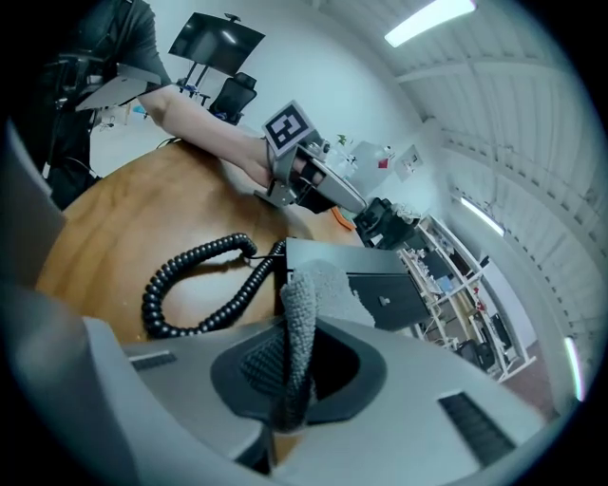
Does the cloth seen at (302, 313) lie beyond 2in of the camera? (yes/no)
Yes
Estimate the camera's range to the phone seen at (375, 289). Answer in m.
0.157
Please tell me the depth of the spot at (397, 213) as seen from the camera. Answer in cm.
166.7
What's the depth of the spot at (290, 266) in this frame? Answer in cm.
14.9
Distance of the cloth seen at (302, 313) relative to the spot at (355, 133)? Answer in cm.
293.3
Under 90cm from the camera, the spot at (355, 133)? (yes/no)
No
